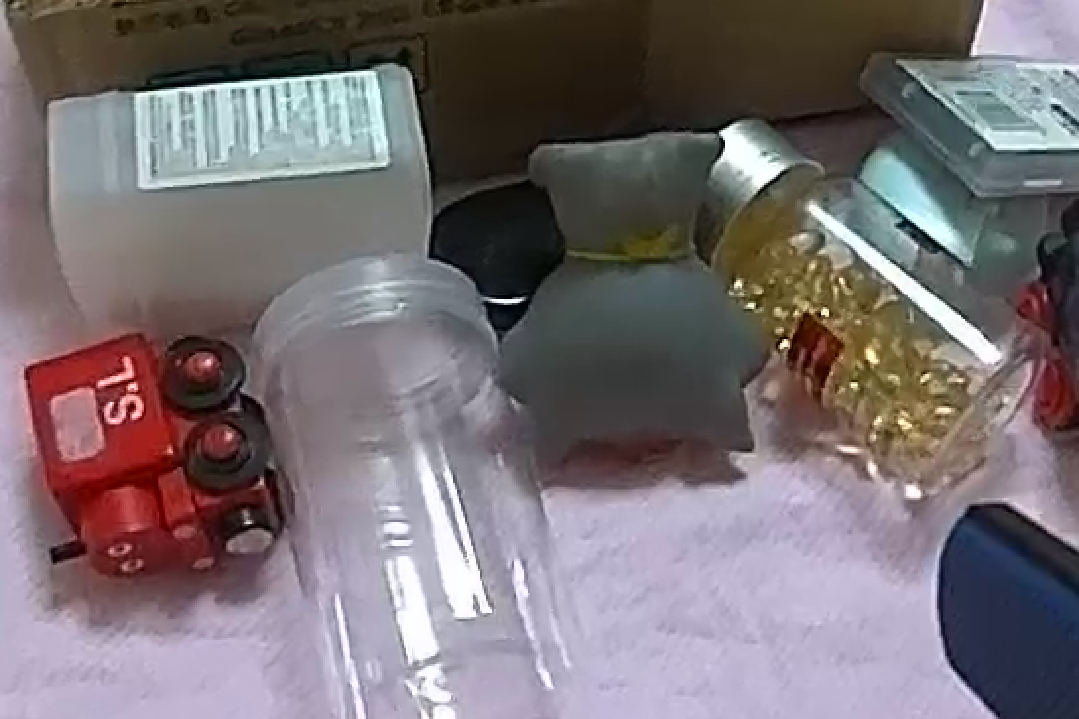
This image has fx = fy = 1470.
What's the minimum gripper opening that fits around the red toy, in mm? No need to be exact. Format: JSON
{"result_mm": 49}
Please give distance of the jar at pixel (912,369) from the red toy at pixel (158,457). Measure in mm. No need to be exact. Format: JSON
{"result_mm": 170}
How far from the camera would you say the red toy is, in mm? No need to be exact. Format: JSON
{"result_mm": 301}
